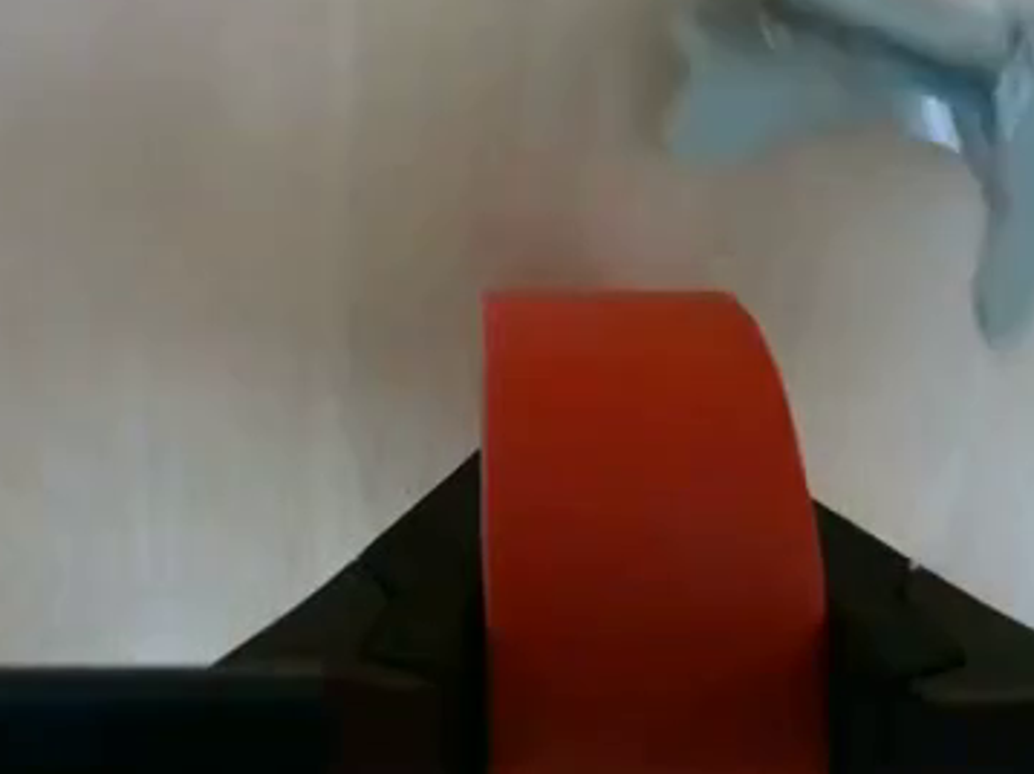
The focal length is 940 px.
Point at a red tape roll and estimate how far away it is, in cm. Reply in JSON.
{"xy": [657, 587], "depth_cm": 6.7}
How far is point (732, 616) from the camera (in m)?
0.067
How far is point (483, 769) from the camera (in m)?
0.071
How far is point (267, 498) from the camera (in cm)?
13.4
